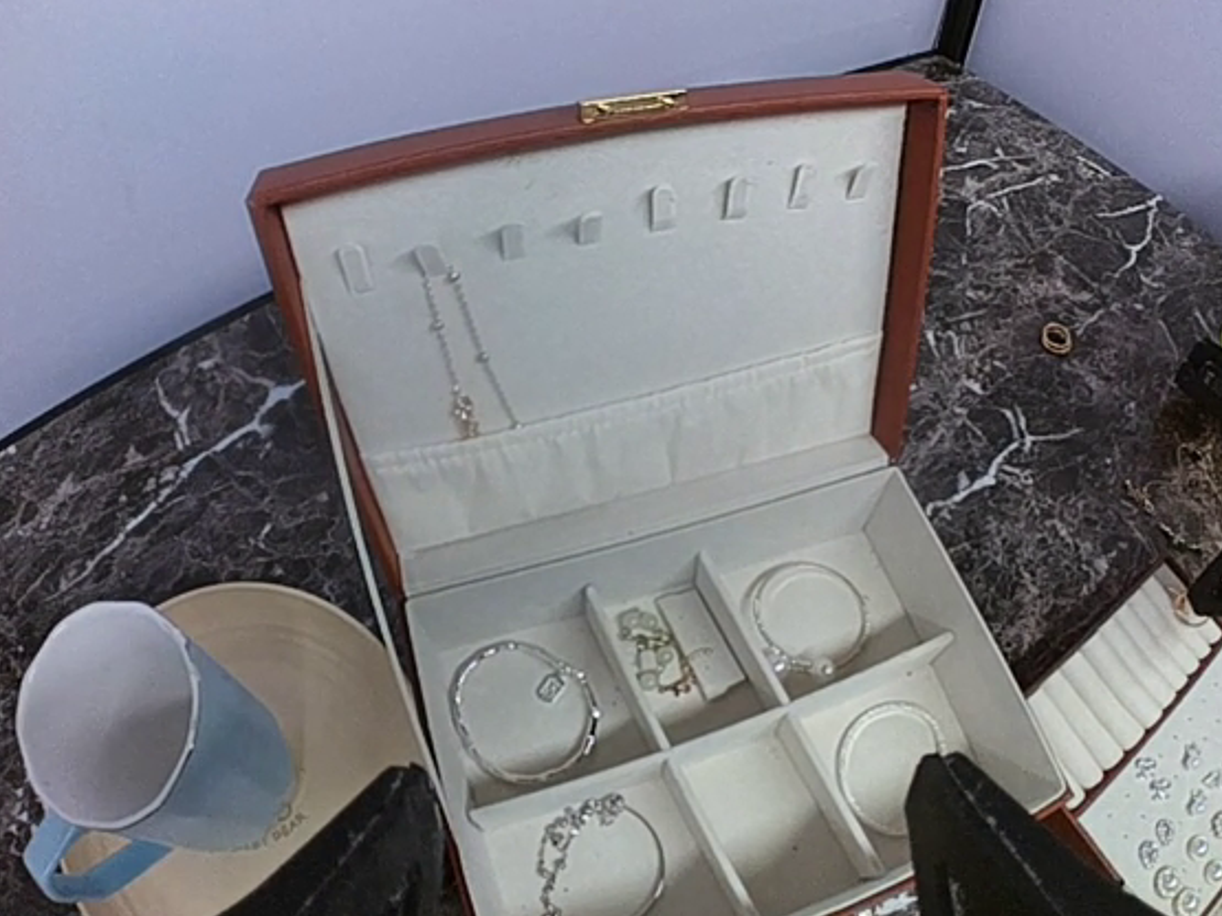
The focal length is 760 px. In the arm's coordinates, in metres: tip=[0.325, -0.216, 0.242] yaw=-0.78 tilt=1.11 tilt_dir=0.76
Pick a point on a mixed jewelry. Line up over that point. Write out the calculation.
Mixed jewelry: pixel (553, 685)
Spot straight below the gripper: (641, 889)
Offset right in the image ≈ -0.039 m
Offset up in the image ≈ 0.091 m
Image right, in the arm's axes = (cos(yaw), sin(yaw)) = (cos(-0.78), sin(-0.78)) = (0.711, -0.703)
Image up, in the arm's axes = (-sin(yaw), cos(yaw)) = (0.703, 0.711)
Move = offset right × image right + offset up × image up = -0.039 × (0.711, -0.703) + 0.091 × (0.703, 0.711) = (0.036, 0.092) m
Goal = tip + move = (0.325, -0.216) + (0.036, 0.092) = (0.361, -0.124) m
Distance to move = √(0.036² + 0.092²) = 0.099 m
Lined up before the move (within 0.02 m)? 0.099 ≥ 0.02, so no
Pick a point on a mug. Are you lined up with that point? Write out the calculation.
Mug: pixel (153, 751)
Spot straight below the gripper: (641, 889)
Offset right in the image ≈ -0.208 m
Offset up in the image ≈ 0.028 m
Image right, in the arm's axes = (cos(yaw), sin(yaw)) = (cos(-0.78), sin(-0.78)) = (0.711, -0.703)
Image up, in the arm's axes = (-sin(yaw), cos(yaw)) = (0.703, 0.711)
Move = offset right × image right + offset up × image up = -0.208 × (0.711, -0.703) + 0.028 × (0.703, 0.711) = (-0.128, 0.166) m
Goal = tip + move = (0.325, -0.216) + (-0.128, 0.166) = (0.197, -0.050) m
Distance to move = √((-0.128)² + 0.166²) = 0.210 m
Lined up (within 0.02 m)? 0.210 ≥ 0.02, so no
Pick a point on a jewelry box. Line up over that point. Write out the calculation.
Jewelry box: pixel (602, 333)
Spot straight below the gripper: (641, 889)
Offset right in the image ≈ -0.018 m
Offset up in the image ≈ 0.176 m
Image right, in the arm's axes = (cos(yaw), sin(yaw)) = (cos(-0.78), sin(-0.78)) = (0.711, -0.703)
Image up, in the arm's axes = (-sin(yaw), cos(yaw)) = (0.703, 0.711)
Move = offset right × image right + offset up × image up = -0.018 × (0.711, -0.703) + 0.176 × (0.703, 0.711) = (0.111, 0.138) m
Goal = tip + move = (0.325, -0.216) + (0.111, 0.138) = (0.436, -0.078) m
Distance to move = √(0.111² + 0.138²) = 0.177 m
Lined up before the move (within 0.02 m)? 0.177 ≥ 0.02, so no
